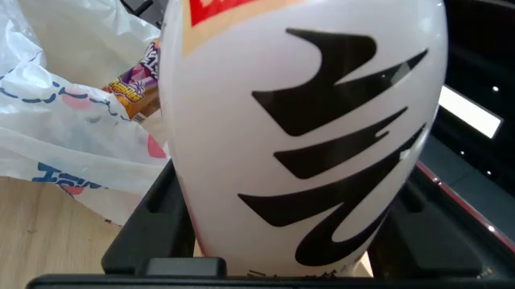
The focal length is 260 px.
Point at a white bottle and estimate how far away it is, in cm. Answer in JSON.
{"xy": [301, 79], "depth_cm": 5.0}
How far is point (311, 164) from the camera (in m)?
0.059
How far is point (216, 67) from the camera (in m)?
0.052
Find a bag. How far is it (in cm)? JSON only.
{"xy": [74, 144], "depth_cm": 16.3}
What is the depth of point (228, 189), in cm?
6.4
